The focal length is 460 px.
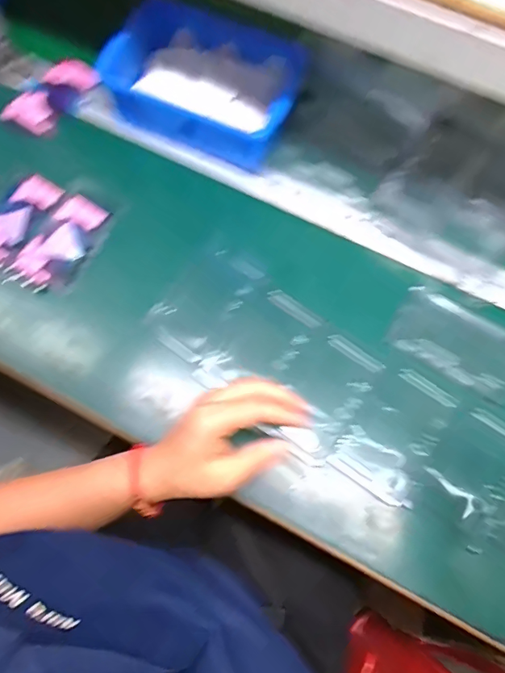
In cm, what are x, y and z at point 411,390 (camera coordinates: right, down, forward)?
(15.6, 5.3, 46.1)

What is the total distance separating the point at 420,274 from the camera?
509mm

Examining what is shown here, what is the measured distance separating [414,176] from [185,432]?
35.2cm

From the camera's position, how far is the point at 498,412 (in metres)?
0.456

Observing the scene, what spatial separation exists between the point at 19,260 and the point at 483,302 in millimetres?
487

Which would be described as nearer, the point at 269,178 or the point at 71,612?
the point at 71,612

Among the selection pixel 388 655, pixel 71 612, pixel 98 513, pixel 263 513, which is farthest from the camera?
pixel 388 655

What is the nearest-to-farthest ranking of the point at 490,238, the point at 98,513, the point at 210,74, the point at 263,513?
the point at 98,513 → the point at 263,513 → the point at 490,238 → the point at 210,74

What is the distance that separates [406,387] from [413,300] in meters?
0.095

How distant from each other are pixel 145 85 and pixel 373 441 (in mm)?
469

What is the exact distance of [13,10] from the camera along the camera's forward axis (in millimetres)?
567

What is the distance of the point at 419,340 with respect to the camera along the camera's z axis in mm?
475

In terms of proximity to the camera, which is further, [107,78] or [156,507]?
[107,78]

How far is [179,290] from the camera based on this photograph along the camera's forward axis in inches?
19.21

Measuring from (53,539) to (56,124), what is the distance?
48.1 cm

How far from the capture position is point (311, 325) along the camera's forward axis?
476 millimetres

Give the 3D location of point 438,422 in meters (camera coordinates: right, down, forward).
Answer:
(0.178, 0.083, 0.450)

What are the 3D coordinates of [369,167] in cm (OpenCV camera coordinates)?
(12.3, -17.8, 50.7)

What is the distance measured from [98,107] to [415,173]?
373 millimetres

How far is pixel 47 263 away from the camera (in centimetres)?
48.7

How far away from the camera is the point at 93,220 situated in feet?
1.662

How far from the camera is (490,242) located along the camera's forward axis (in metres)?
0.491
